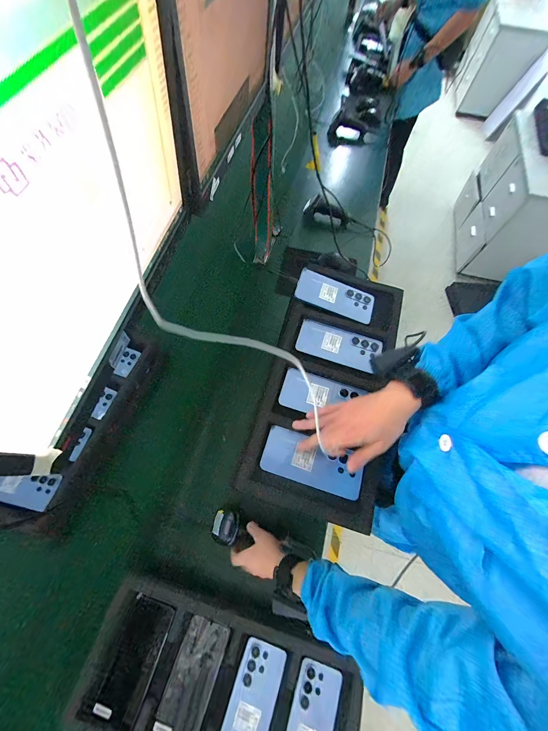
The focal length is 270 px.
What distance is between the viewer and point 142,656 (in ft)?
1.609

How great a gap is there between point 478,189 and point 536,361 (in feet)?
5.289

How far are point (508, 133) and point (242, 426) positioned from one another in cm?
166.4

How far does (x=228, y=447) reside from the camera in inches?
26.54

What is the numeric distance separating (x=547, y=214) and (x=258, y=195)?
4.056ft

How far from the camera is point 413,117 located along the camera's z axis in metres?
1.164

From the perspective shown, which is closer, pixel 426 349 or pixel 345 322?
pixel 426 349

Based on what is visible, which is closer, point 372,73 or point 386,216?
point 372,73

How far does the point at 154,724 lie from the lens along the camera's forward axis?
45.7 centimetres

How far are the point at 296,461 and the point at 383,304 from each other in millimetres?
381

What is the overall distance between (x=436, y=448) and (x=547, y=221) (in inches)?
58.46

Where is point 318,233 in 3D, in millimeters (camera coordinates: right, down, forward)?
(172, -512, 1039)

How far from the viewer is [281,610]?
439mm

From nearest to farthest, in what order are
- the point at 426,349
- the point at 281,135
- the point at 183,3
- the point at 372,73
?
the point at 183,3 → the point at 426,349 → the point at 281,135 → the point at 372,73

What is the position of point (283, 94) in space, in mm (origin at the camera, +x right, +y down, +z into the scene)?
(33, -911, 903)

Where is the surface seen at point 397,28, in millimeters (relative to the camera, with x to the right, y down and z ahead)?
(593, -1619, 1289)

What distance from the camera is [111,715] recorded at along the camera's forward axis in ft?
1.494

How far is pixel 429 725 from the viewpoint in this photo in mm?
258

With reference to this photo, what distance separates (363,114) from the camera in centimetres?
110.2

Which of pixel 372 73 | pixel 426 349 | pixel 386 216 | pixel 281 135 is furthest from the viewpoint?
pixel 386 216

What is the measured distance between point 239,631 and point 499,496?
0.551 meters

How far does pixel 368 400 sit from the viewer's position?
1.359 feet

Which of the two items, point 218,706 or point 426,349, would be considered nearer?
point 426,349
